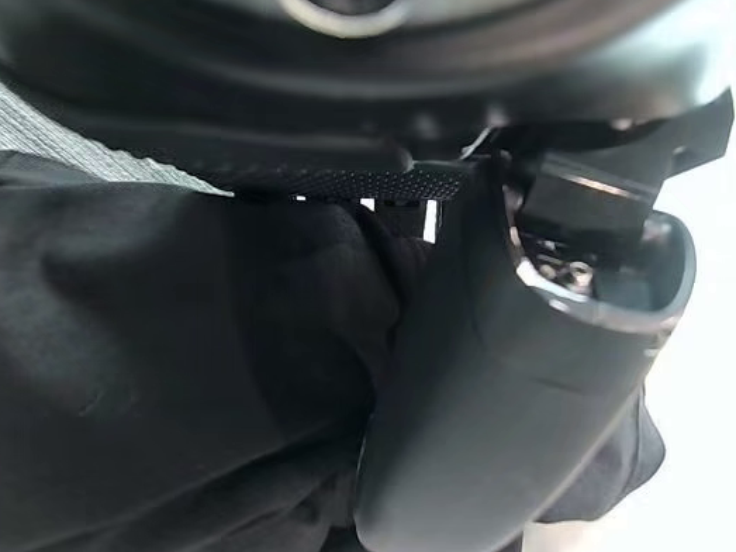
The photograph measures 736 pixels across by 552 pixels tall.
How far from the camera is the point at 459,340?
6.3 cm

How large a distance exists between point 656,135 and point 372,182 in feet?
0.158

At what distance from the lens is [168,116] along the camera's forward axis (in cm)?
6.0

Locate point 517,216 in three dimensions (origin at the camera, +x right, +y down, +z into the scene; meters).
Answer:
(0.022, -0.009, 0.063)

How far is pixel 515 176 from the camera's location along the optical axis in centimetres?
6.3

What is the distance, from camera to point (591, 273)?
62 millimetres

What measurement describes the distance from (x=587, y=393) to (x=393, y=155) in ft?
0.147

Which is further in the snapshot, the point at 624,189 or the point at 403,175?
the point at 403,175

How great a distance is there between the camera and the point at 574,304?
0.055 metres

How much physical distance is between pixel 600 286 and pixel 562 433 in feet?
0.076

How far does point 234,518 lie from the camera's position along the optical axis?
8.4 cm

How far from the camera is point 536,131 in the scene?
0.202ft

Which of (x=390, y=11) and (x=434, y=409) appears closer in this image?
(x=390, y=11)

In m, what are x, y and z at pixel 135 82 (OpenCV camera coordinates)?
(-0.029, -0.024, 0.055)

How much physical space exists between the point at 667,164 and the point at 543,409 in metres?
0.040

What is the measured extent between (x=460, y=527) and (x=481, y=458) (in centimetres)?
2.0

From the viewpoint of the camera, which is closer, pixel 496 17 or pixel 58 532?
pixel 496 17

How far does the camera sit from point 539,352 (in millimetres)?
58

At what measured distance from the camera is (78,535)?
0.083 m

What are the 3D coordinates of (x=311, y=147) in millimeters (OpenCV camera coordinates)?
(-8, -19, 63)

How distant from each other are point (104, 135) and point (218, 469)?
2.46 inches
